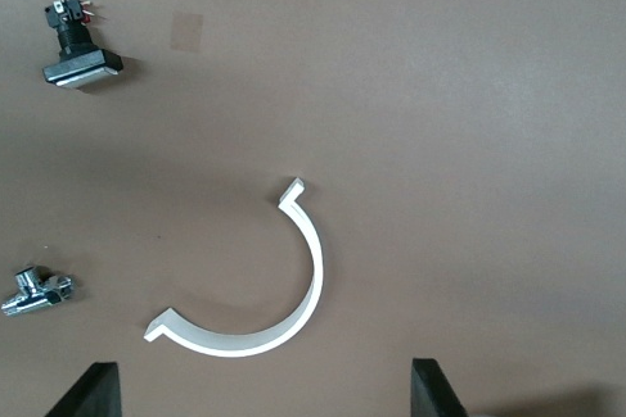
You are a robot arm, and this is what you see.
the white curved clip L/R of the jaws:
left
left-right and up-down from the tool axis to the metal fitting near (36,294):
left by 21.8cm and down by 5.6cm
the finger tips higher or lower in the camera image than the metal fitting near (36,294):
lower
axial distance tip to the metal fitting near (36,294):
25.9cm
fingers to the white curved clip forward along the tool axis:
27.3cm
